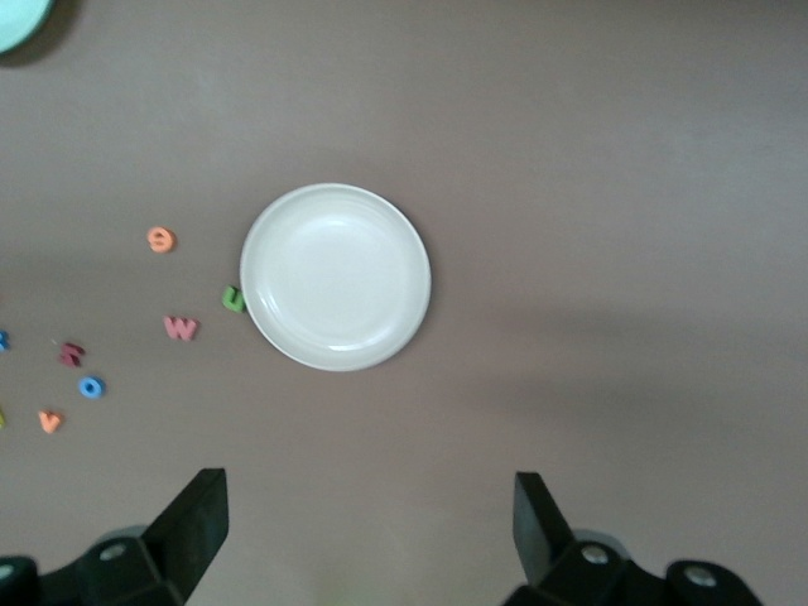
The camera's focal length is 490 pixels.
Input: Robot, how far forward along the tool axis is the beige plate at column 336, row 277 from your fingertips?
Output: Only counting the approach direction, the beige plate at column 336, row 277 is forward of the fingertip plane by 37.8 cm.
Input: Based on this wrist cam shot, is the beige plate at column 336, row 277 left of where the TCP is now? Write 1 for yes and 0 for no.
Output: 1
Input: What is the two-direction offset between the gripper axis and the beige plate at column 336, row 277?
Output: The in-plane displacement from the gripper axis to the beige plate at column 336, row 277 amounts to 6.3 cm left and 4.7 cm up.
